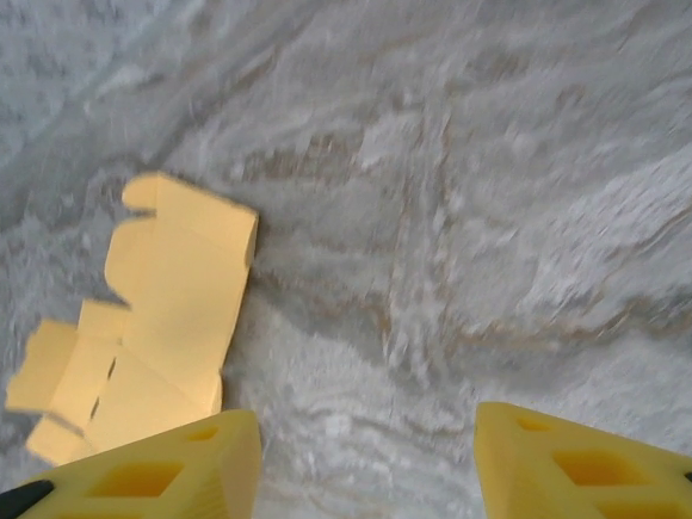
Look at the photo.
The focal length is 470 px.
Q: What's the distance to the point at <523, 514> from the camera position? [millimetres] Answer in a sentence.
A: In camera coordinates, the point at <523, 514> has a depth of 68 mm.
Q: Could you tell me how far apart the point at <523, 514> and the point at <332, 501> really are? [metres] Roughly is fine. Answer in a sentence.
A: The segment joining the point at <523, 514> and the point at <332, 501> has a length of 0.30 m.
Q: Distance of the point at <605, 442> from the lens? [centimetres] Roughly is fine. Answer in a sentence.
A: From the viewpoint of this photo, the point at <605, 442> is 7 cm away.
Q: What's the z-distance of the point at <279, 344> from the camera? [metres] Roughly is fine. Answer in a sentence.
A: Measured from the camera, the point at <279, 344> is 0.37 m away.
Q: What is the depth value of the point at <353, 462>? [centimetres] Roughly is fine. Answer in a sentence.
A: The estimated depth of the point at <353, 462> from the camera is 33 cm.
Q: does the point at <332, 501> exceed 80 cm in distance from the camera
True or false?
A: False.
